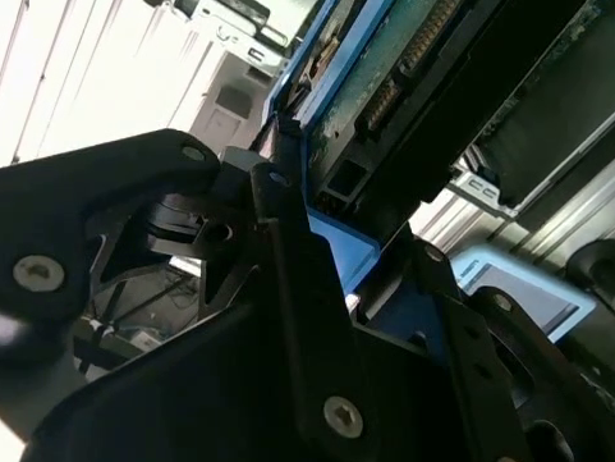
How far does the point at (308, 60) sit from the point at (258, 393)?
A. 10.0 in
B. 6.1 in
B
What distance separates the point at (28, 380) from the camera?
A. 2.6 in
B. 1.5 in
A
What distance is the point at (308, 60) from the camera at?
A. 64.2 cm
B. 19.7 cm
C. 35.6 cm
B
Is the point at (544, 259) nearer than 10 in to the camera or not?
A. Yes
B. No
B
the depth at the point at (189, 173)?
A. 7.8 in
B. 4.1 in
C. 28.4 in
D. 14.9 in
B
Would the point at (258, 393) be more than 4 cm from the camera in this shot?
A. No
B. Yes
B
